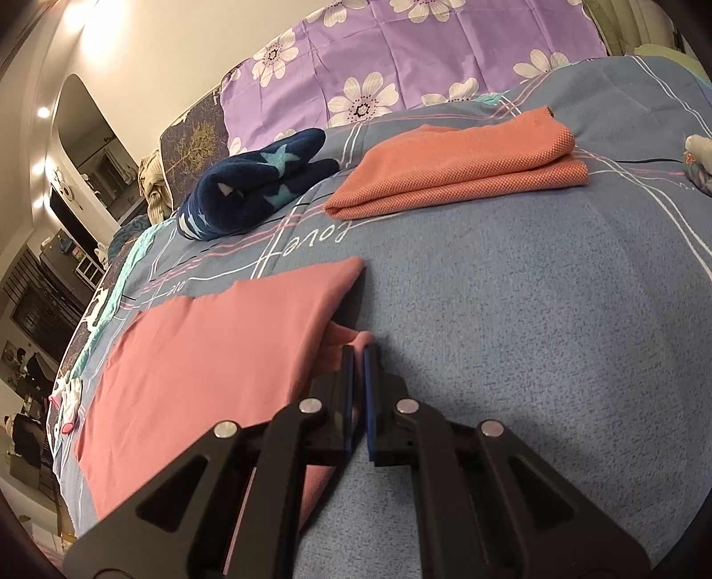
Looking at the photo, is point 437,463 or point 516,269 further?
point 516,269

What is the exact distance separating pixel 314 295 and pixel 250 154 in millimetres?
271

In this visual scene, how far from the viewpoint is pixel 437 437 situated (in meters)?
0.064

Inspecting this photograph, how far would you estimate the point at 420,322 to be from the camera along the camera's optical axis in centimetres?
12.3

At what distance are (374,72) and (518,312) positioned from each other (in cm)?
86.1

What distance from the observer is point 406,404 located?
0.258 feet

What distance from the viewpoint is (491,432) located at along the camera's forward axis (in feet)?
0.206

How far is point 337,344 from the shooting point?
134mm

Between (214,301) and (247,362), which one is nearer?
(247,362)

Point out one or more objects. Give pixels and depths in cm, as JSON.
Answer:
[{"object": "bed", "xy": [512, 320], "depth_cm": 9.7}]

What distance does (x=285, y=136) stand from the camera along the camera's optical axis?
0.831m

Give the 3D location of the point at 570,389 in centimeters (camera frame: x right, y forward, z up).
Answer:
(7.3, 6.7, -3.6)

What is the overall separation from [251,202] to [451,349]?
289mm

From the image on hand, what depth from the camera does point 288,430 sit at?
6.7 centimetres

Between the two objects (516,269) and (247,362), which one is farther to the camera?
(247,362)

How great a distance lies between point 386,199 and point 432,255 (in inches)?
2.57

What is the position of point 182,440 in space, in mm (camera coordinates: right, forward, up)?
(-115, 132, -104)

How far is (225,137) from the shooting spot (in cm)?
94.8
